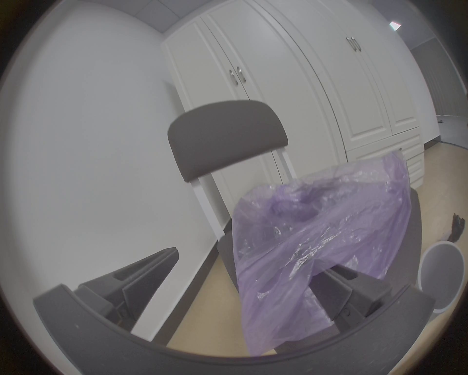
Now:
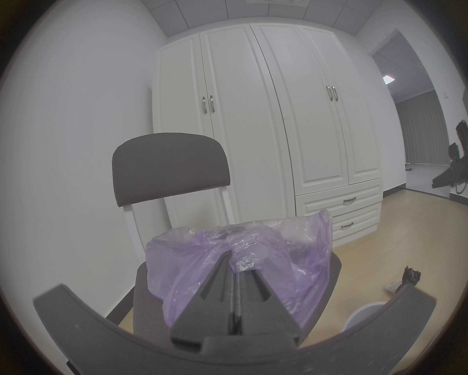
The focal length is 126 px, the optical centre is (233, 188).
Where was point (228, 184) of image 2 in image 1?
[286, 144]
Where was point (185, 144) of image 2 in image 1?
[237, 110]
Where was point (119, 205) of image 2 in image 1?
[187, 181]
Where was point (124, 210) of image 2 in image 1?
[192, 186]
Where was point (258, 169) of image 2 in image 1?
[305, 129]
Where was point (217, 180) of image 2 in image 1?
[276, 141]
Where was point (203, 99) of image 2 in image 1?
[230, 72]
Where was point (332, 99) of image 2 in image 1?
[356, 50]
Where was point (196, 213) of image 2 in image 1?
[248, 186]
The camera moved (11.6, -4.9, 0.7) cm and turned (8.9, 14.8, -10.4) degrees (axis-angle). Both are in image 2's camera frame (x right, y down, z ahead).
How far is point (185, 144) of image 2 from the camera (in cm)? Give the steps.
In image 1: (237, 110)
Lens distortion: too large to triangulate
Estimated depth: about 39.1 cm
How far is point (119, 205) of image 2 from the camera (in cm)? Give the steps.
In image 1: (187, 181)
Lens distortion: too large to triangulate
Estimated depth: about 27.2 cm
